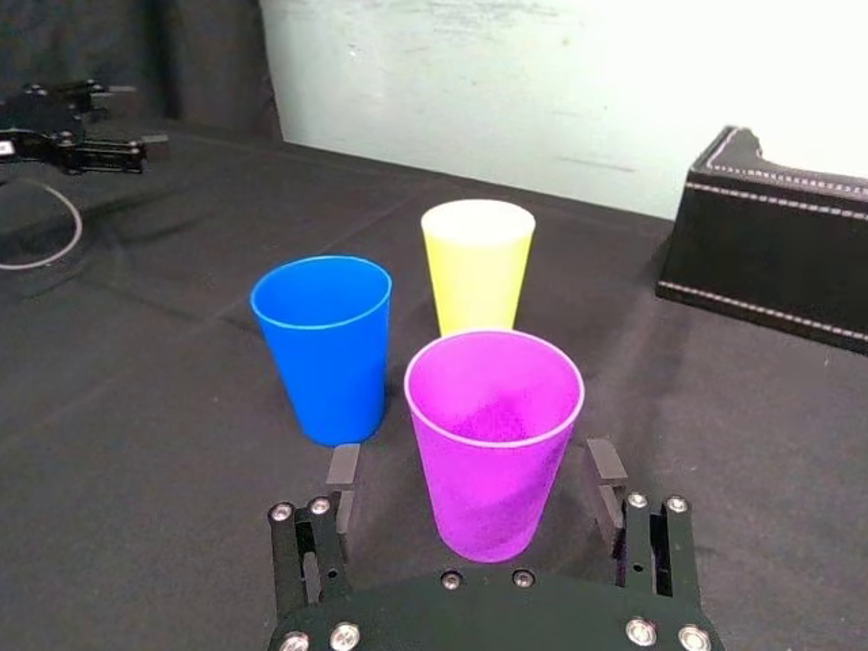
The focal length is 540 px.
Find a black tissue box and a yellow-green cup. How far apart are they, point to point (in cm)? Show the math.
Black tissue box: at (780, 259), depth: about 32.9 cm
Yellow-green cup: at (478, 265), depth: about 28.4 cm
Offset in the image plane: about 19.2 cm
Depth offset = 32.9 - 28.4 = 4.5 cm
Straight-line distance = sqrt(offset in the image plane^2 + depth offset^2) = sqrt(19.2^2 + 4.5^2) = 19.7 cm
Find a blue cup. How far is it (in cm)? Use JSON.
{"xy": [327, 346], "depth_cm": 22.3}
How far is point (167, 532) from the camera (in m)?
0.23
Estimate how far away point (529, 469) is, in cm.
17.5
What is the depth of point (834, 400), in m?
0.30
